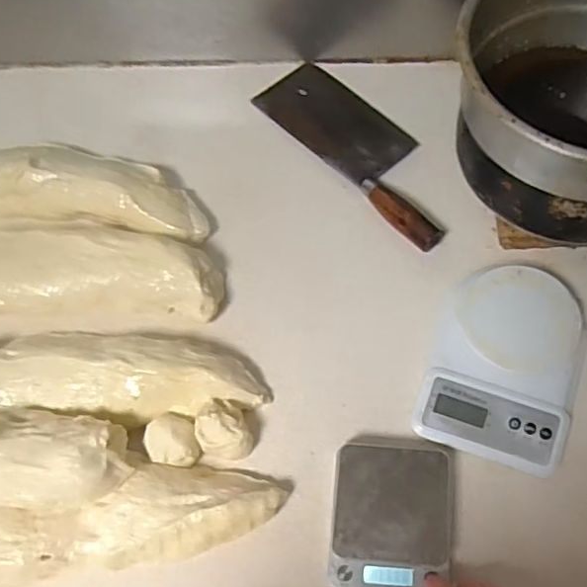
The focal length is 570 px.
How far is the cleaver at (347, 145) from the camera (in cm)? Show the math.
Edge pixels: (272, 84), (444, 234)
Actual span ≈ 26.4 cm
Span in the image = √((444 - 272)² + (234 - 84)²) = 228 px
Distance from the camera = focal length × actual span / span in the image = 570 × 26.4 / 228 = 66.0 cm
